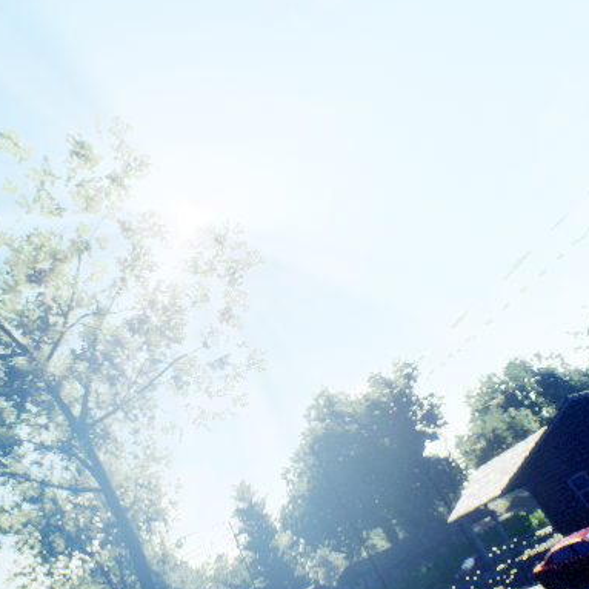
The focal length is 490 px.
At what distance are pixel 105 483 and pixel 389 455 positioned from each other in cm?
5519

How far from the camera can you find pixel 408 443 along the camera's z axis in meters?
70.5

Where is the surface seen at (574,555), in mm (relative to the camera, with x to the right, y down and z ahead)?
(10361, 9856, 18182)

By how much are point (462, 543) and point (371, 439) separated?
93.5 feet

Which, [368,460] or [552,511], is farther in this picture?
[368,460]

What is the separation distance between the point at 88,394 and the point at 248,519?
59963mm

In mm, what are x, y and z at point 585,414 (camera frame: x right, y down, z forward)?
(14092, 6104, 24904)

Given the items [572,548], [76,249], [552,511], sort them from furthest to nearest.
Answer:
[552,511] → [572,548] → [76,249]

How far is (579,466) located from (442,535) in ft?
153

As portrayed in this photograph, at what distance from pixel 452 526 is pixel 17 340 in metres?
63.7

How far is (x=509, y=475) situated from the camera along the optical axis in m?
28.4

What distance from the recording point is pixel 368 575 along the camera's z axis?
6117 centimetres

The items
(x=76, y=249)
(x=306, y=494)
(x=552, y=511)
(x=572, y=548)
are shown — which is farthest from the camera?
(x=306, y=494)

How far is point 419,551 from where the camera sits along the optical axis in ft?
214

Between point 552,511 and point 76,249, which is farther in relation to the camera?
point 552,511

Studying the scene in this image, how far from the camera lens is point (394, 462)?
66594mm

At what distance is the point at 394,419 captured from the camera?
7720cm

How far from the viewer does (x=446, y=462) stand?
236ft

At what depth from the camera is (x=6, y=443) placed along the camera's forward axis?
1982cm

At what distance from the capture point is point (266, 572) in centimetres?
6513

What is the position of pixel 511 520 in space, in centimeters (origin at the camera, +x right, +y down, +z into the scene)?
(2503, 2666, 5666)

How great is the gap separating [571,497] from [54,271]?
26.5 m
